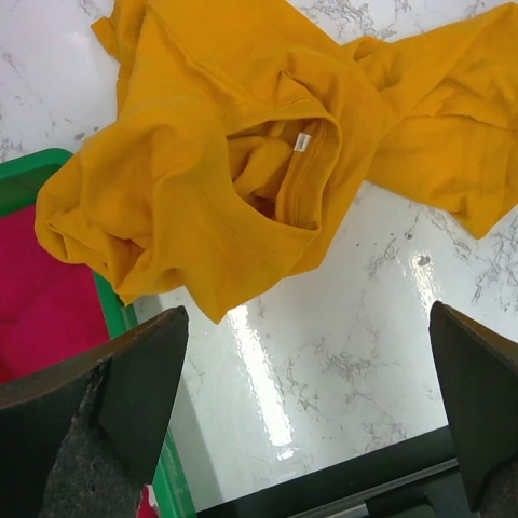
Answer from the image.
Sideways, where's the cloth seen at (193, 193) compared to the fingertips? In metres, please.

Roughly 0.057 metres to the left for the cloth seen at (193, 193).

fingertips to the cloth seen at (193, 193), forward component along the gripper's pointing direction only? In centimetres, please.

It's 7.9 centimetres.

